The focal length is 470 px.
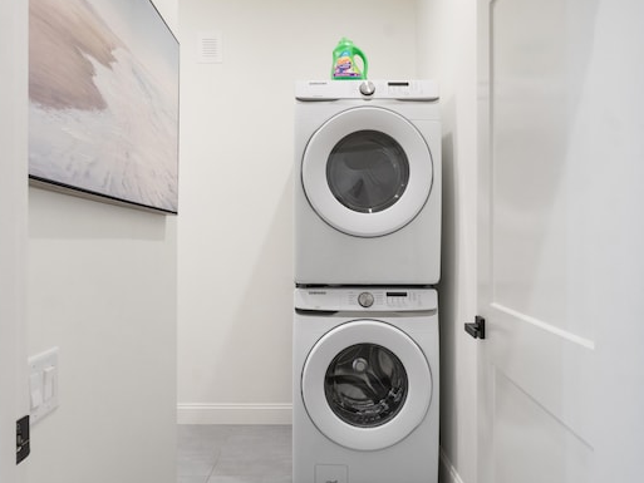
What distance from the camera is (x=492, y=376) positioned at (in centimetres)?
121

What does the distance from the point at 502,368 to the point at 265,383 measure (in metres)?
1.89

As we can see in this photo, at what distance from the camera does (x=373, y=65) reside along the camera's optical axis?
9.21 feet

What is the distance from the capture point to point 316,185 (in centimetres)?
193

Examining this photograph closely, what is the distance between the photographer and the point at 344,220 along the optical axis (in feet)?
6.33

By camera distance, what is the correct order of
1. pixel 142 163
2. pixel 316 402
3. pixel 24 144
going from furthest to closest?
pixel 316 402 → pixel 142 163 → pixel 24 144

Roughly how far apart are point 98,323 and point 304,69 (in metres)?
2.16

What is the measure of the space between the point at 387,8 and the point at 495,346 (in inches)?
91.6

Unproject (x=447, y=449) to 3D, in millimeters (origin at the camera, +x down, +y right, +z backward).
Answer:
(940, 567, -2069)

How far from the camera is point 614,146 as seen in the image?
2.36 feet

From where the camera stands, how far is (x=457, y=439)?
192 centimetres

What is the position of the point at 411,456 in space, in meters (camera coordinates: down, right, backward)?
(0.89, 0.37, -1.90)

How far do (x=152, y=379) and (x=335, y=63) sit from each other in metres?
1.58

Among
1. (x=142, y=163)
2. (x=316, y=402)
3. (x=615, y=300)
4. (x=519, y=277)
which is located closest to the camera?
(x=615, y=300)

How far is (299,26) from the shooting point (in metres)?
2.81

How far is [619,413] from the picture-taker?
70 centimetres

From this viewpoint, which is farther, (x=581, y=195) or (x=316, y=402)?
(x=316, y=402)

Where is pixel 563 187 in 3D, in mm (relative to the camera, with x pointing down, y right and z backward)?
(-101, 454, -869)

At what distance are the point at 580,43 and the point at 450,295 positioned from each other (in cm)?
139

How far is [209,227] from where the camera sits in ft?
9.17

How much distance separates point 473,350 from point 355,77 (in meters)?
1.31

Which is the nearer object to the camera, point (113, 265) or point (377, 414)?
point (113, 265)
